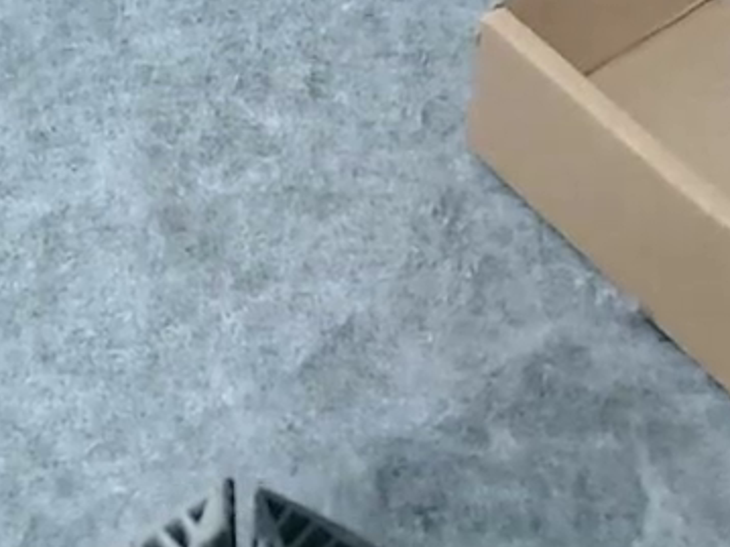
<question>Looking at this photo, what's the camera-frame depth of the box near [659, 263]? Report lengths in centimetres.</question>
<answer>18.6 centimeters.</answer>
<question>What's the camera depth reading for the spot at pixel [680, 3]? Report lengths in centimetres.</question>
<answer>23.9 centimeters.</answer>
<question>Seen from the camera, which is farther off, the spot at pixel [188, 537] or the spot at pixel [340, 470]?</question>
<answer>The spot at pixel [340, 470].</answer>
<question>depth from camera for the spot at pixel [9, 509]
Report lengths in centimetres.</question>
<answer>18.2 centimeters.</answer>
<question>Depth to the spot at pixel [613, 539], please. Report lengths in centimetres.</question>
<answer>17.8 centimeters.</answer>
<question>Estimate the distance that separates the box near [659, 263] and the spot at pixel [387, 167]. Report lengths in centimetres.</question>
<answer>6.9 centimeters.</answer>
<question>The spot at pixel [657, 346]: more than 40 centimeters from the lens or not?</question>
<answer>No.</answer>
